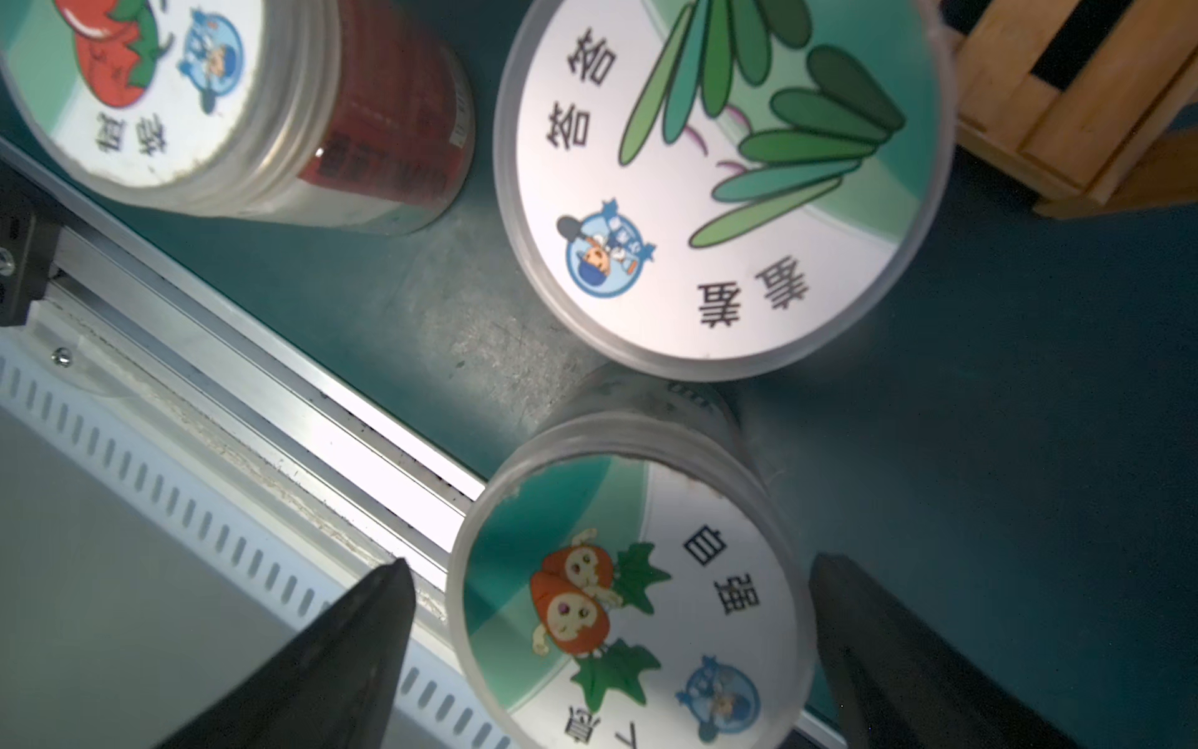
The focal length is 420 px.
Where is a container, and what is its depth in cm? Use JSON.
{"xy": [629, 599], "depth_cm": 8.6}
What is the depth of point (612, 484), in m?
0.084
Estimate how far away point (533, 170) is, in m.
0.087
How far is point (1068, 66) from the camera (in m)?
0.137
